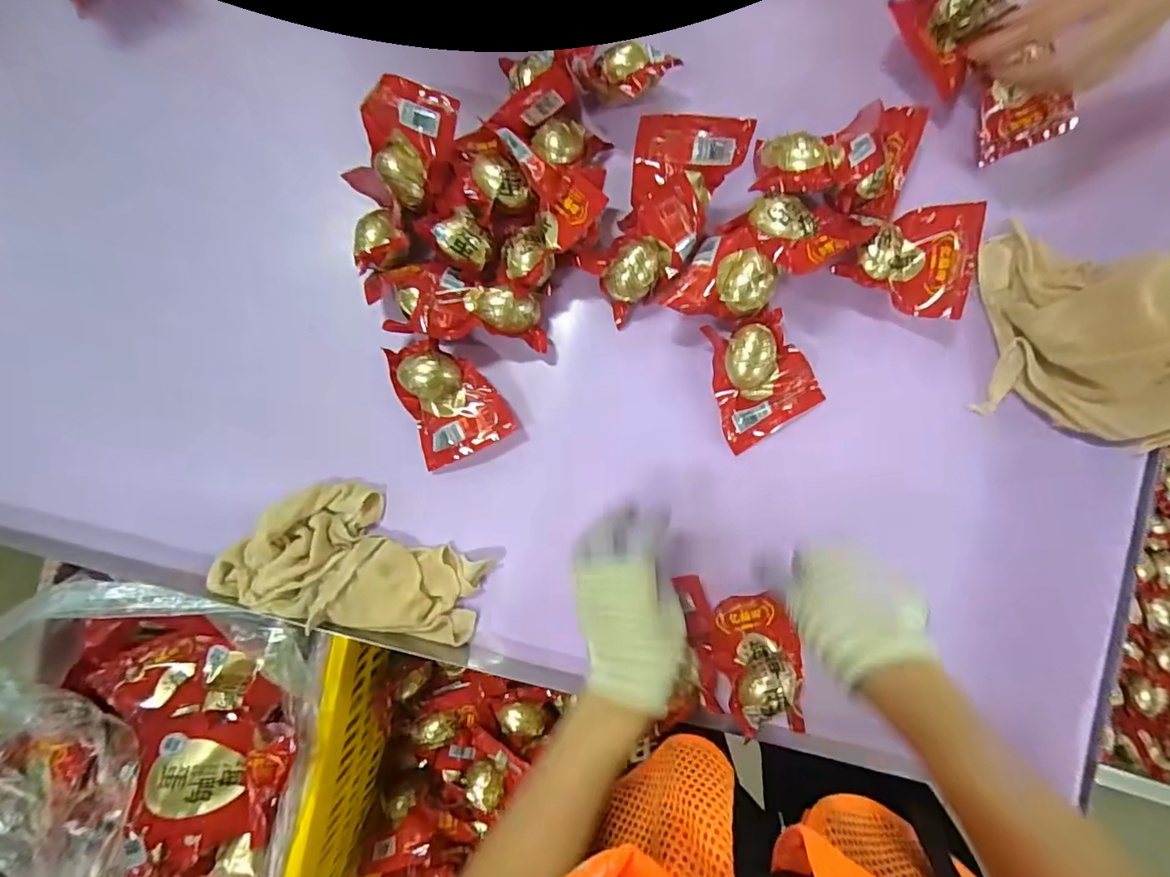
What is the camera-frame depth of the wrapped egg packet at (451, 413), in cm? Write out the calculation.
Edge pixels: (418, 340), (467, 457)
Physical span across the line of sight ≈ 11.5 cm
Span in the image = sqrt((467 - 418)^2 + (457 - 340)^2) = 127 px
Focal length ≈ 530 px
Depth = focal length * physical span / span in the image = 530 * 11.5 / 127 = 48.0 cm
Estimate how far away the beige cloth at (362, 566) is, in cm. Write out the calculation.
Edge pixels: (214, 561), (475, 632)
Physical span across the line of sight ≈ 24.2 cm
Span in the image = sqrt((475 - 214)^2 + (632 - 561)^2) = 270 px
Depth = focal length * physical span / span in the image = 530 * 24.2 / 270 = 47.5 cm
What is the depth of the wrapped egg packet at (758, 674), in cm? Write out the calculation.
Edge pixels: (735, 595), (752, 738)
Physical span across the line of sight ≈ 12.5 cm
Span in the image = sqrt((752 - 735)^2 + (738 - 595)^2) = 144 px
Depth = focal length * physical span / span in the image = 530 * 12.5 / 144 = 46.0 cm
